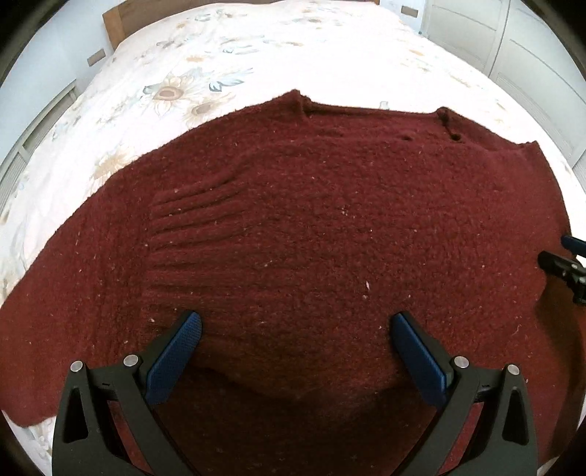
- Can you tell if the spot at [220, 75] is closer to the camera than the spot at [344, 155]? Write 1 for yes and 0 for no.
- 0
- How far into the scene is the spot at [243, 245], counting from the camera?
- 11.6cm
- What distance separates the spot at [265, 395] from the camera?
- 9.4cm
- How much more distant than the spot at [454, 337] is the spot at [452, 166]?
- 4.5cm
